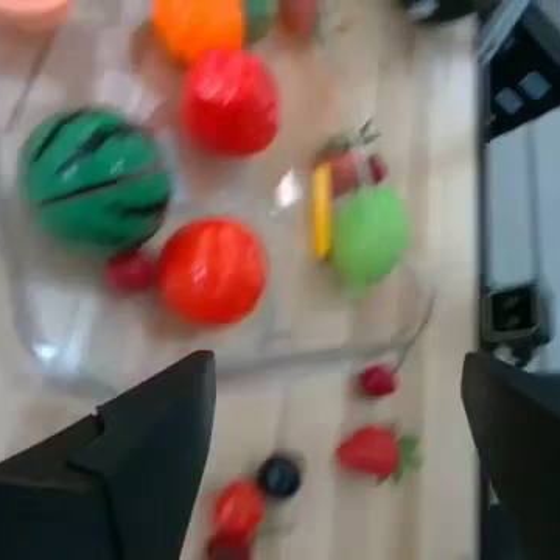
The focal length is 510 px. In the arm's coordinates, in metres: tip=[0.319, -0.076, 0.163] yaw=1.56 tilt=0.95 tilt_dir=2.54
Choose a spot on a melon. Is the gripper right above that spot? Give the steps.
Melon: at (97, 176)
Spot straight below the gripper: (99, 435)
Offset right in the image ≈ -0.035 m
Offset up in the image ≈ 0.090 m
Image right, in the arm's axes = (cos(yaw), sin(yaw)) = (cos(1.56), sin(1.56)) = (0.011, 1.000)
Image up, in the arm's axes = (-sin(yaw), cos(yaw)) = (-1.000, 0.011)
Move = offset right · image right + offset up · image up = -0.035 · (0.011, 1.000) + 0.090 · (-1.000, 0.011) = (-0.090, -0.034) m
Goal = tip + move = (0.319, -0.076) + (-0.090, -0.034) = (0.229, -0.110) m
Distance to move = √((-0.090)² + (-0.034)²) = 0.096 m
Lined up (within 0.02 m)? 0.096 ≥ 0.02, so no
